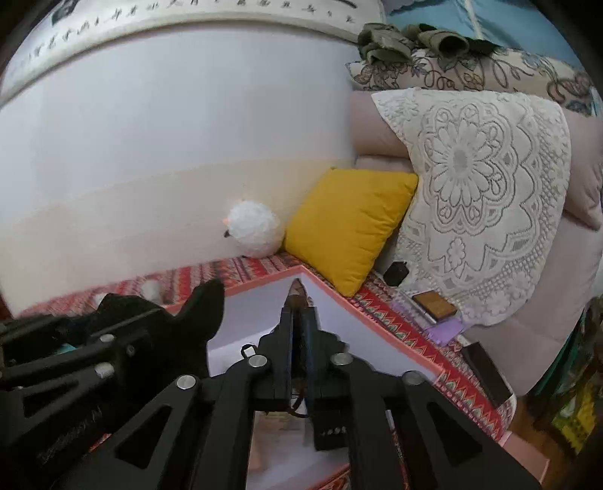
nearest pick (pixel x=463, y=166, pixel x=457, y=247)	pixel x=463, y=166
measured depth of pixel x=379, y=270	73.8 centimeters
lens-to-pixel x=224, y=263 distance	76.0 centimeters
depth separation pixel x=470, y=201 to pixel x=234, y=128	24.1 centimeters
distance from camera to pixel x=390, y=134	63.8 centimeters
